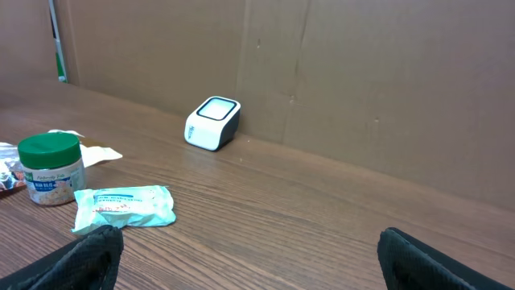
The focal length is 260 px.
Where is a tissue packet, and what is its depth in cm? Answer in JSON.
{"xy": [137, 206], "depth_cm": 34.5}
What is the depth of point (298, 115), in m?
0.628
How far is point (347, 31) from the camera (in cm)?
52.9
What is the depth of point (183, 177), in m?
0.467
